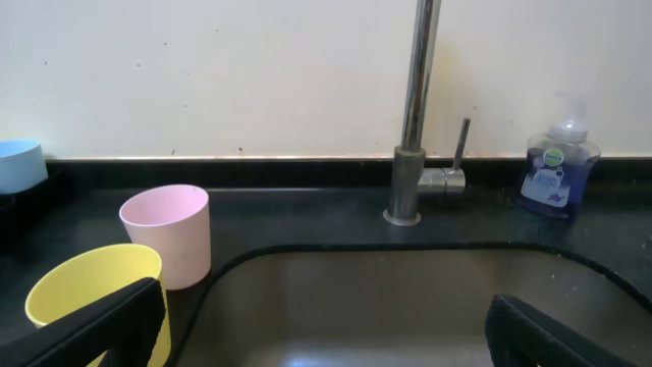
In this picture, the yellow cup @ (107,268) is positioned, with respect to the soap bottle, to the left.
Horizontal move in the image needed to bring the soap bottle to the pink cup @ (164,214): left.
compared to the soap bottle, the faucet is more to the left in this shot.
the depth move for the faucet to reach the yellow cup @ (107,268), relative to the camera, is closer
